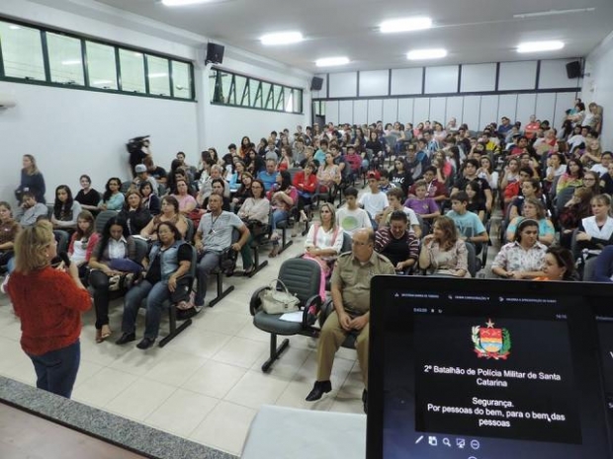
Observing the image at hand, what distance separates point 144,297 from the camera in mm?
3914

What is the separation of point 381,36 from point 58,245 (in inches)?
308

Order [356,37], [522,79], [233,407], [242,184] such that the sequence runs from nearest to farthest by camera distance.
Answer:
[233,407] → [242,184] → [356,37] → [522,79]

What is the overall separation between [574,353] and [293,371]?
9.86 ft

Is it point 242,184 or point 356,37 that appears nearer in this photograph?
point 242,184

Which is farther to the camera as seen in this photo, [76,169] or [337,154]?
[337,154]

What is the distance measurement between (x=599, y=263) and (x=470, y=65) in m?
12.2

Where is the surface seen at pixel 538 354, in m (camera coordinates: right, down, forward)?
(0.35, 0.19, 0.63)

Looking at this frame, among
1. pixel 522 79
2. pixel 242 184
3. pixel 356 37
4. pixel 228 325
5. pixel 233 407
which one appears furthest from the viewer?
pixel 522 79

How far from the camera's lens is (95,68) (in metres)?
7.62

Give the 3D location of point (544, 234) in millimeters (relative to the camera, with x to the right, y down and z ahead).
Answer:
(2529, 53, 4469)

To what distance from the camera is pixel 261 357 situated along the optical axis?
3619 millimetres

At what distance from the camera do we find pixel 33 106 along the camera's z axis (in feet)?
21.7

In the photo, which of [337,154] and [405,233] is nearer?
[405,233]

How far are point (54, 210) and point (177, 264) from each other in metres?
3.07

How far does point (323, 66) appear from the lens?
45.6 ft

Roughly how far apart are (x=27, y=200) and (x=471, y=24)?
8.42 metres

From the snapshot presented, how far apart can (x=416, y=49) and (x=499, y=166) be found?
3.89 metres

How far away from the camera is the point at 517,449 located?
603mm

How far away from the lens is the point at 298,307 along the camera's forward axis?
353 centimetres

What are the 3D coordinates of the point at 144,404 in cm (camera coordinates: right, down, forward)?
(-115, 125, 299)

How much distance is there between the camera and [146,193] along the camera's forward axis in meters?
6.19

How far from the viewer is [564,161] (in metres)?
7.54
